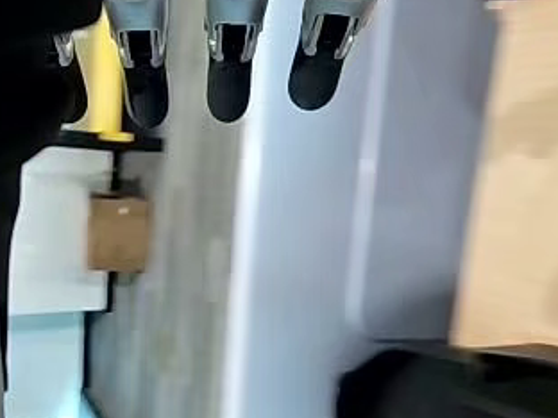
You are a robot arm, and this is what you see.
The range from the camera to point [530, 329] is 299 mm.
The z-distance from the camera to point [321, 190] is 350 mm.
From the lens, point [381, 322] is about 380 mm away.
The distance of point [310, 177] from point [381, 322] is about 110 mm.
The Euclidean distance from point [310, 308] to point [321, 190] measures 75 mm.
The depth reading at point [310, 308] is 361 mm.
